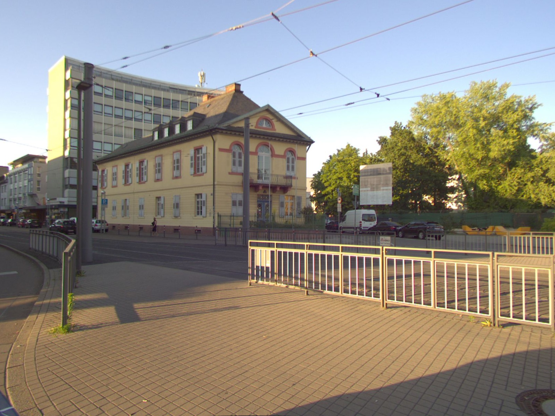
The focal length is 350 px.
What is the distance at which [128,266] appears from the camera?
984 centimetres

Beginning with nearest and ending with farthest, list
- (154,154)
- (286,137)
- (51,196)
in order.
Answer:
(286,137)
(154,154)
(51,196)

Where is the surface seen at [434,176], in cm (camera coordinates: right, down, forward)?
(2382, -459, 5469)

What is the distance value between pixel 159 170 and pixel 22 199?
5804 cm

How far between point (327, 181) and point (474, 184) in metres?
30.1

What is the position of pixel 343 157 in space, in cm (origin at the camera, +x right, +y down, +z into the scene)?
(1459, -1092, 7878)

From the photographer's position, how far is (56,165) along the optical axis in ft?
189

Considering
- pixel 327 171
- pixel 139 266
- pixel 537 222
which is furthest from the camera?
pixel 327 171

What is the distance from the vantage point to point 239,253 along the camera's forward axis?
15.0 metres

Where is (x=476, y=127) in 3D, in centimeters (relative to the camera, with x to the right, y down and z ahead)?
(2629, -1043, 4810)

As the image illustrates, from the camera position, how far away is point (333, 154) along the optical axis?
7678cm

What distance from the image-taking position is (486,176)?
53.8 meters

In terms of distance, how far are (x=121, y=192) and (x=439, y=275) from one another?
3935cm

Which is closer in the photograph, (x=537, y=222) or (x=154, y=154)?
(x=154, y=154)

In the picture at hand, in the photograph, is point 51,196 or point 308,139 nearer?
point 308,139

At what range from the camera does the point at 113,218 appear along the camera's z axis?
42.0 meters

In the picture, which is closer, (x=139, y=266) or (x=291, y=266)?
(x=139, y=266)

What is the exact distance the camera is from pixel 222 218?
29.1 metres

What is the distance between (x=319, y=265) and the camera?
11056 millimetres

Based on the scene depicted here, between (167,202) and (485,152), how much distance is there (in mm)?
42669

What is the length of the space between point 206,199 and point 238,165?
3995mm

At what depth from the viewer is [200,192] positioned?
3053cm

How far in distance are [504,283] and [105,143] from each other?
62.5 metres
